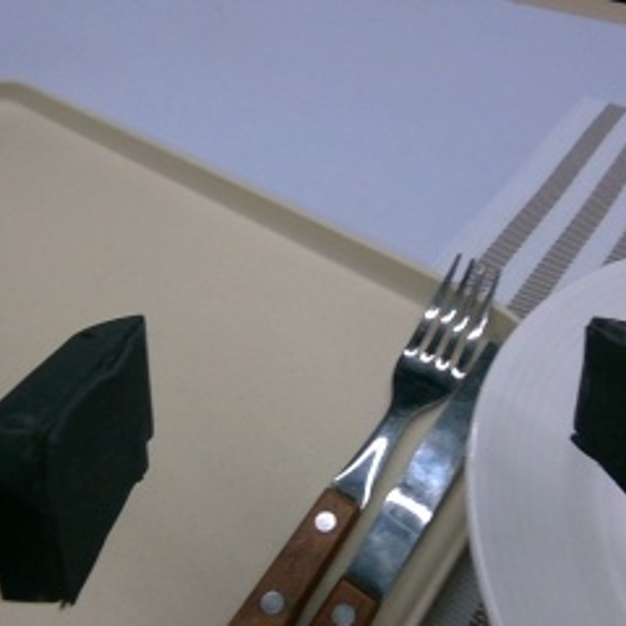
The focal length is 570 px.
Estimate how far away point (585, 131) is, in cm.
31.6
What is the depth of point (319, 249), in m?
0.255
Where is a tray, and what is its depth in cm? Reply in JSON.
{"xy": [3, 225], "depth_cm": 28.1}
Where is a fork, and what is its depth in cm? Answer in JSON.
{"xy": [439, 353], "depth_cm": 21.4}
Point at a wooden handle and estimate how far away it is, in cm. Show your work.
Location: (298, 572)
Endpoints: (279, 553), (317, 580)
Span in pixels = sqrt((317 - 279)^2 + (580 - 553)^2) = 47 px
Actual span ≈ 1.3 cm
Depth = focal length * actual span / span in pixels = 570 * 1.3 / 47 = 15.8 cm
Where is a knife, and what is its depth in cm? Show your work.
Location: (413, 502)
Endpoints: (399, 481), (439, 505)
Span in pixels = sqrt((439 - 399)^2 + (505 - 481)^2) = 47 px
Actual span ≈ 1.4 cm
Depth = focal length * actual span / span in pixels = 570 * 1.4 / 47 = 17.0 cm
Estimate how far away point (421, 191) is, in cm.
28.8
